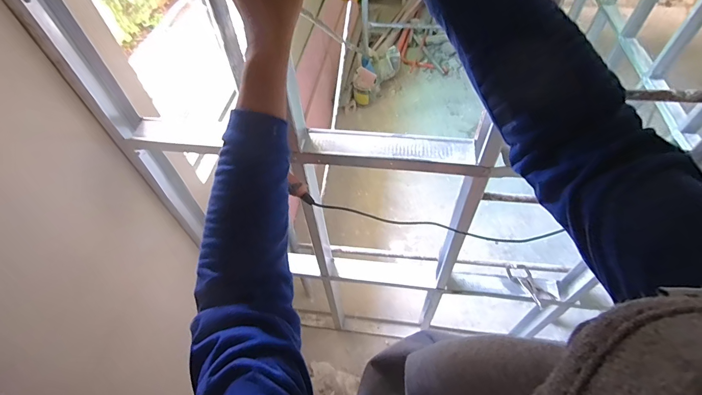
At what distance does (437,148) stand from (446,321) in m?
1.275

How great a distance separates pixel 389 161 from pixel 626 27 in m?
2.073

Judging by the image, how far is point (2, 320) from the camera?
2.244ft

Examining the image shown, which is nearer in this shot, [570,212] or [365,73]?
[570,212]

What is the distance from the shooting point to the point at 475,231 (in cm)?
203.7

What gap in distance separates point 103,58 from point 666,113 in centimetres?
207.0

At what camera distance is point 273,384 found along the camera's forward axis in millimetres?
262

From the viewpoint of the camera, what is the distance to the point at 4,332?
27.02 inches

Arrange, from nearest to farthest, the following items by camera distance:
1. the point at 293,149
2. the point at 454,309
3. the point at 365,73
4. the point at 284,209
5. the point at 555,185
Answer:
the point at 555,185
the point at 284,209
the point at 293,149
the point at 454,309
the point at 365,73

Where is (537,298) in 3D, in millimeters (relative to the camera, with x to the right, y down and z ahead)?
(595, 322, 1118)

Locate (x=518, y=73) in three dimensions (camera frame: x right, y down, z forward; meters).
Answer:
(0.145, -0.107, 0.304)

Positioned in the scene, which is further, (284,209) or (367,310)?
(367,310)

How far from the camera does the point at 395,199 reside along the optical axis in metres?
2.172

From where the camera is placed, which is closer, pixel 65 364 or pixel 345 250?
pixel 65 364

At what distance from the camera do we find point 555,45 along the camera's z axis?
0.931ft

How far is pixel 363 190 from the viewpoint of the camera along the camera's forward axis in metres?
2.307

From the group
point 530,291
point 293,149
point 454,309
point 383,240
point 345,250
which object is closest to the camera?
point 293,149

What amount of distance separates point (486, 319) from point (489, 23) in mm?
1644

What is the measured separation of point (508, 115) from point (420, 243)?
177.9 centimetres

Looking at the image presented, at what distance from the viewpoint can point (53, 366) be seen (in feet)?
2.517

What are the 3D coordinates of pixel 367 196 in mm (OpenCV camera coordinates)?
(107, -8, 2332)

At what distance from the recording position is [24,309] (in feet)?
2.391

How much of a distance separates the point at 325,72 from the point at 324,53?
13.6 centimetres
